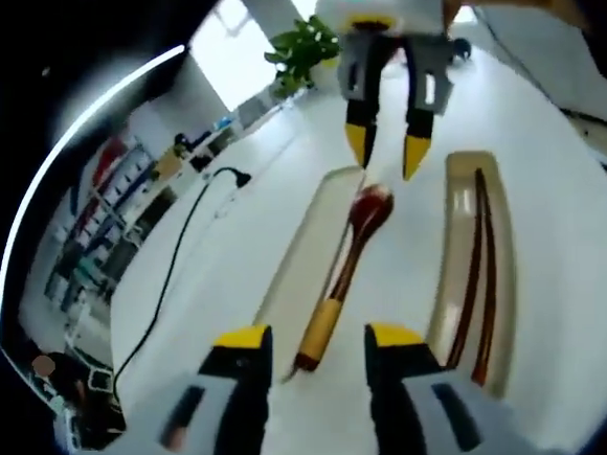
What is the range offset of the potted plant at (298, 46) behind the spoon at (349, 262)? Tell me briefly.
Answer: 46.7 centimetres.
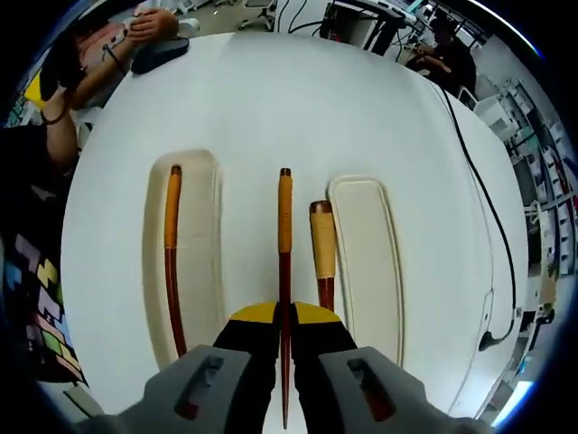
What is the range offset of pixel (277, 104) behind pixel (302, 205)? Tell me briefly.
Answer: 2.2 centimetres.
